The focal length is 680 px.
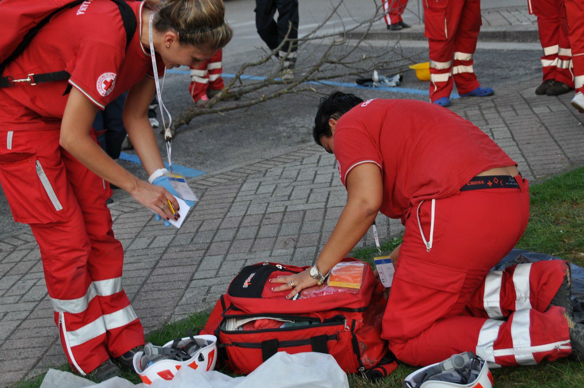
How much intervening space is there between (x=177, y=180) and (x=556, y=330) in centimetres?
162

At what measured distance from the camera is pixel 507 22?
942 cm

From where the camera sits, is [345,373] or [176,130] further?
[176,130]

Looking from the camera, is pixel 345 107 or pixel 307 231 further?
pixel 307 231

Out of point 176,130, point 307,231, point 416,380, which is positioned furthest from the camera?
point 176,130

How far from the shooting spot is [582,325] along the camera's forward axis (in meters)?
2.64

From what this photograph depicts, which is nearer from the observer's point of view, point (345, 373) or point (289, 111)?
point (345, 373)

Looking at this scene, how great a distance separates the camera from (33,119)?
9.30ft

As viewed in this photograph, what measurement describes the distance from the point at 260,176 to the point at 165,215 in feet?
9.10

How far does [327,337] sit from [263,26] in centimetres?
634

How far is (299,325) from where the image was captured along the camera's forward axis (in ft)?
9.26

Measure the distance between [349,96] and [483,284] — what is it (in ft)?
3.24

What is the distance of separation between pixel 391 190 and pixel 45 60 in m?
1.51

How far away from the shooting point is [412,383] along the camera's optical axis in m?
2.48

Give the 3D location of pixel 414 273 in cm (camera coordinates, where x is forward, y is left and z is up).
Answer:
(272, -49, -32)

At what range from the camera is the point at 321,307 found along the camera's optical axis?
2.81m

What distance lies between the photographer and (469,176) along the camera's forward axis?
8.68ft

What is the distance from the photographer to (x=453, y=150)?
2.70 meters

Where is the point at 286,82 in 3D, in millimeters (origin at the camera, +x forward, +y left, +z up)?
(7041, 61, 1169)

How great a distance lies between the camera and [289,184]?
5204 mm

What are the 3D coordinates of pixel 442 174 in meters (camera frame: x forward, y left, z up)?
(2.67, -0.59, 0.08)

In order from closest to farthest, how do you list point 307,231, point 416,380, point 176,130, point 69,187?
point 416,380, point 69,187, point 307,231, point 176,130

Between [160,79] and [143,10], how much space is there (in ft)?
1.29
